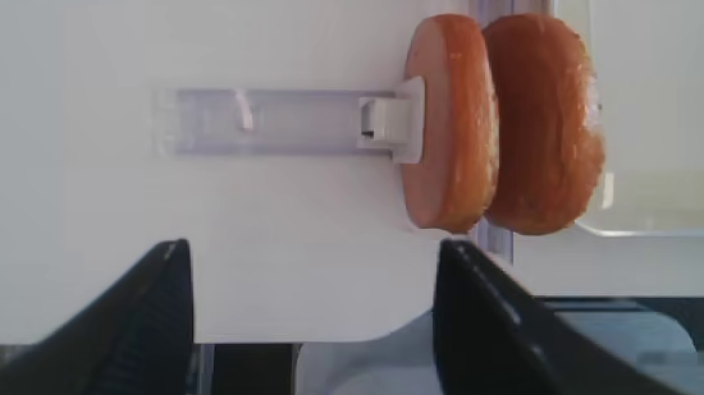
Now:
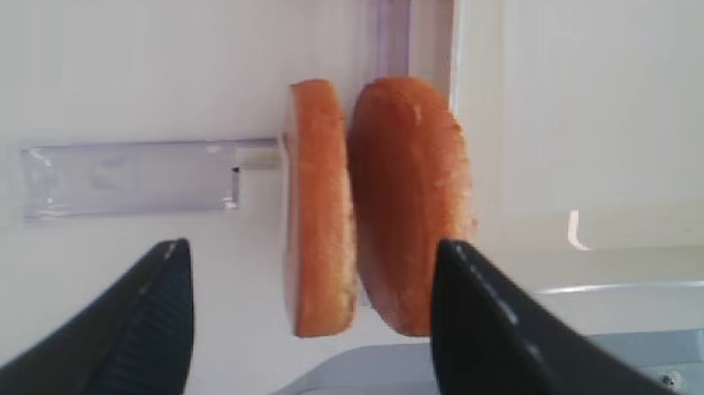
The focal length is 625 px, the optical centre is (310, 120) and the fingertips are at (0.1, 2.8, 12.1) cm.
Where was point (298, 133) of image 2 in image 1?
[443, 35]
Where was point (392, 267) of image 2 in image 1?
[519, 167]
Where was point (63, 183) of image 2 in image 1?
[211, 122]
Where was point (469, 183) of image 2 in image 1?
[592, 73]
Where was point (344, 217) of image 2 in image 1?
[489, 96]
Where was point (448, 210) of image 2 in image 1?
[578, 92]
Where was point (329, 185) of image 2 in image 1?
[475, 68]
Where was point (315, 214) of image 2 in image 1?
[465, 91]
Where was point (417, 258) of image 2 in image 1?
[551, 140]
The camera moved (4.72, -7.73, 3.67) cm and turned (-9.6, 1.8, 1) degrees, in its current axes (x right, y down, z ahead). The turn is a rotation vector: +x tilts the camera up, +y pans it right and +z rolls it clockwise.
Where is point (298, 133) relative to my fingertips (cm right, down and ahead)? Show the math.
Match in image 1: (443, 35)
Lens distortion: small
With the camera's turn undone = (443, 35) rotated by (9.6, -1.8, -1) degrees = (425, -77)
Shift in y = -77 - 133 = -210 px
Pixels from centre = -77 - 120 = -197 px
Depth = (focal length × move down - pixels from centre × move ahead) / shift = (625 × (-7.73) - (-197) × 3.67) / (-210) = (-4831.25 - (-722.99)) / (-210) = -4108.26 / (-210) = 19.6 cm
Right of the camera = (x - centre x) × depth / focal length = (298 - 310) × 19.6 / 625 = -0.4 cm
Down from the camera = (y - centre y) × depth / focal length = (133 - 120) × 19.6 / 625 = 0.4 cm
From the fingertips = (right, down, depth) - fingertips = (-0.4, 0.4, 19.6) - (0.1, 2.8, 12.1) = (-0.5, -2.4, 7.5) cm
Is that point where the fingertips would close? no
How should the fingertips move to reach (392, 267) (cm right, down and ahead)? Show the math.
Match in image 1: (519, 167)
Lens distortion: small
With the camera's turn undone = (519, 167) rotated by (9.6, -1.8, -1) degrees = (498, 59)
Shift in y = 59 - 267 = -208 px
Pixels from centre = 59 - 120 = -61 px
Depth = (focal length × move down - pixels from centre × move ahead) / shift = (625 × (-7.73) - (-61) × 3.67) / (-208) = (-4831.25 - (-223.87)) / (-208) = -4607.38 / (-208) = 22.2 cm
Right of the camera = (x - centre x) × depth / focal length = (392 - 310) × 22.2 / 625 = 2.9 cm
Down from the camera = (y - centre y) × depth / focal length = (267 - 120) × 22.2 / 625 = 5.2 cm
From the fingertips = (right, down, depth) - fingertips = (2.9, 5.2, 22.2) - (0.1, 2.8, 12.1) = (2.8, 2.4, 10.1) cm
Is that point where the fingertips would close? no
